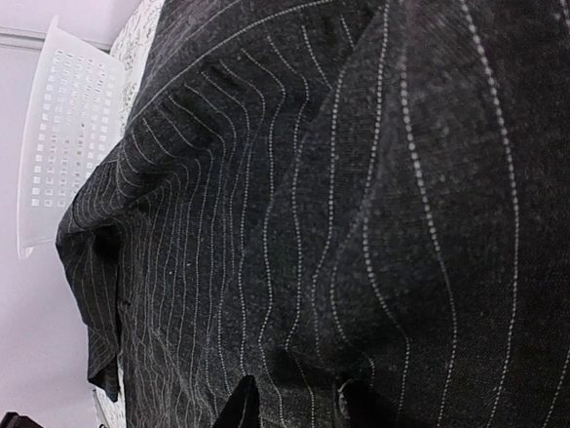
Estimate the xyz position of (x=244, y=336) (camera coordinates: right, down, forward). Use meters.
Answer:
(-0.016, 0.046, 0.119)

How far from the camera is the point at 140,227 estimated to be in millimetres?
228

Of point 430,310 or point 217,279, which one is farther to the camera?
point 217,279

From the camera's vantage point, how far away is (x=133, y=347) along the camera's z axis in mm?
248

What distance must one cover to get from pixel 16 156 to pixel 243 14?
627mm

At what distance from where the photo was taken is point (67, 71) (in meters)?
0.27

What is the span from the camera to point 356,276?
0.227ft

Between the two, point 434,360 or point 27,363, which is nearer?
point 434,360

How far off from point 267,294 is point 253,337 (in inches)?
0.76

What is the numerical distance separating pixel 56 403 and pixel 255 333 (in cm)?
76.1

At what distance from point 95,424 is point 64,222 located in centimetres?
66.4

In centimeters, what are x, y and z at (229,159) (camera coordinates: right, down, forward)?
(-2.3, -2.3, 13.6)

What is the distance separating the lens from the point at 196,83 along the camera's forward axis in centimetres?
11.9

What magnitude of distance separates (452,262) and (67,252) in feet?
1.07

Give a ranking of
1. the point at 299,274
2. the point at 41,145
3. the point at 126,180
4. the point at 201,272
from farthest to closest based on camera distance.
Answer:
1. the point at 41,145
2. the point at 126,180
3. the point at 201,272
4. the point at 299,274

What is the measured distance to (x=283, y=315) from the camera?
0.10 m

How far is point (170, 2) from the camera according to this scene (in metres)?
0.15

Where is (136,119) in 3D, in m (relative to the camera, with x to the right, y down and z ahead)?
(-0.071, -0.046, 0.145)

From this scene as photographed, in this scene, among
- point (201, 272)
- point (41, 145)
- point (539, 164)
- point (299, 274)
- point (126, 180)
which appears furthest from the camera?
point (41, 145)

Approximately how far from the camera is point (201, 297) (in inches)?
5.79

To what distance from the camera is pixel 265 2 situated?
0.09 metres

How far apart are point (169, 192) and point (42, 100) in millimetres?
204

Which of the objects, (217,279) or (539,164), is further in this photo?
(217,279)
